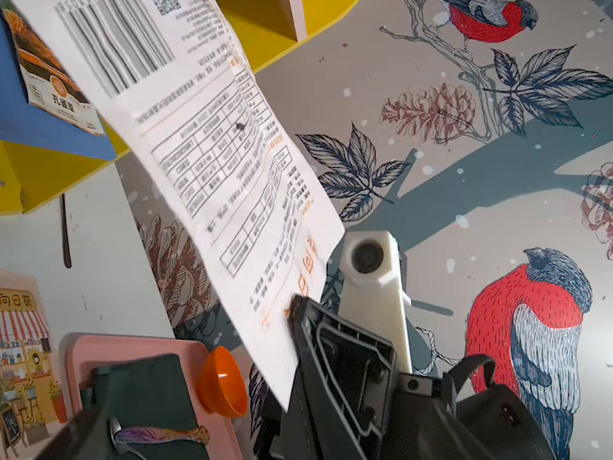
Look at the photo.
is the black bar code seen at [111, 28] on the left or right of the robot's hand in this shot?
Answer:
left
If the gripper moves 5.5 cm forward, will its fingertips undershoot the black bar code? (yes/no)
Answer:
Yes
